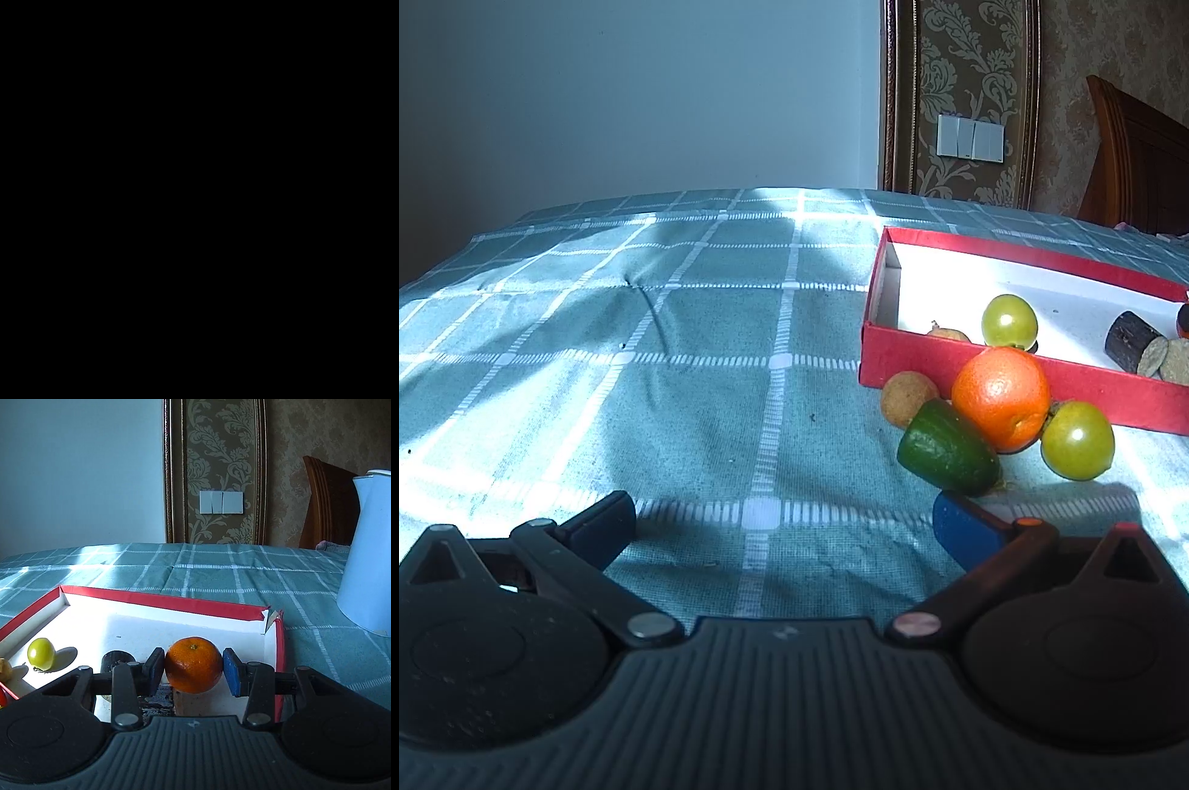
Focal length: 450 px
What depth would a depth sensor at the camera report for the green tomato @ 1079,440? Give it in metres. Answer in JSON.
Answer: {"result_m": 0.157}
Give the depth of the checked tablecloth @ 613,341 relative to the camera. Give it in metres. Answer in JSON.
Answer: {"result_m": 0.263}
Between the spot at 791,682 and the spot at 713,448, what's closest to the camera? Answer in JSON.
Answer: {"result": "spot at 791,682"}
Camera-wise, the spot at 842,276 or the spot at 1028,476, which is closer? Answer in JSON.
Answer: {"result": "spot at 1028,476"}
